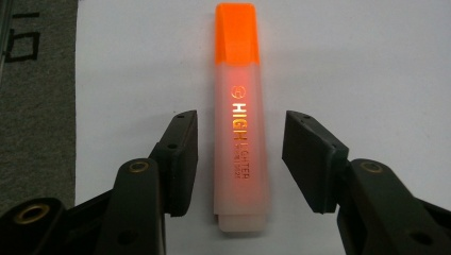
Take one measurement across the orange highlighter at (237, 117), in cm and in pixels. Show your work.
Actual size ≈ 2.5 cm
Edges: (215, 117), (262, 117)
Size in the image = 262 − 215 = 47 px
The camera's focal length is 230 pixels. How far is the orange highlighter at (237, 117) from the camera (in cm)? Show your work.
Depth = focal length × actual size ÷ size in the image = 230 × 2.5 ÷ 47 = 12.2 cm
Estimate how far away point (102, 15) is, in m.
0.139
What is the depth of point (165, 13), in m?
0.141
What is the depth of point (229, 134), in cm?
11.8
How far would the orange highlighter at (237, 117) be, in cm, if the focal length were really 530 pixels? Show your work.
Depth = focal length × actual size ÷ size in the image = 530 × 2.5 ÷ 47 = 28.2 cm
